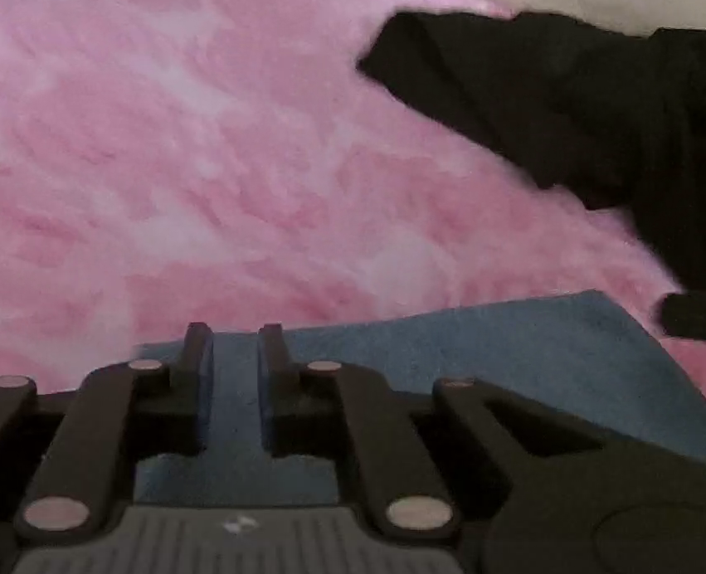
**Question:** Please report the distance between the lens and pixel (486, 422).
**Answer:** About 0.090 m

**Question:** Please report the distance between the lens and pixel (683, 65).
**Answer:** About 0.470 m

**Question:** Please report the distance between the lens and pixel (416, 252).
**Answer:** About 0.345 m

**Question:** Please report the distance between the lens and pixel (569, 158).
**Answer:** About 0.418 m

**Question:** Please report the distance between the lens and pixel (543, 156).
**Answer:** About 0.423 m

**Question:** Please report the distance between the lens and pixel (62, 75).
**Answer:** About 0.373 m

